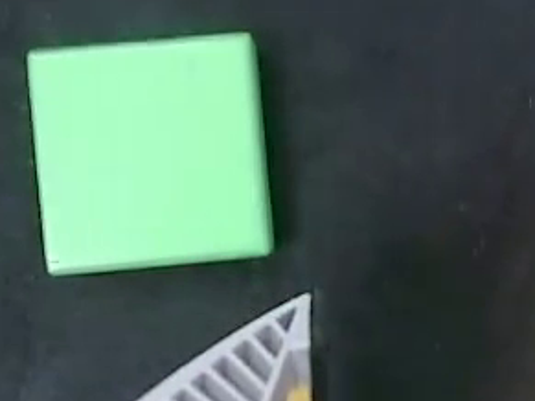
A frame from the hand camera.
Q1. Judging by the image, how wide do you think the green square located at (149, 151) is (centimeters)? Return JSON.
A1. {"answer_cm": 4}

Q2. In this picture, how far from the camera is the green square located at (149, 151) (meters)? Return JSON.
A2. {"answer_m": 0.13}

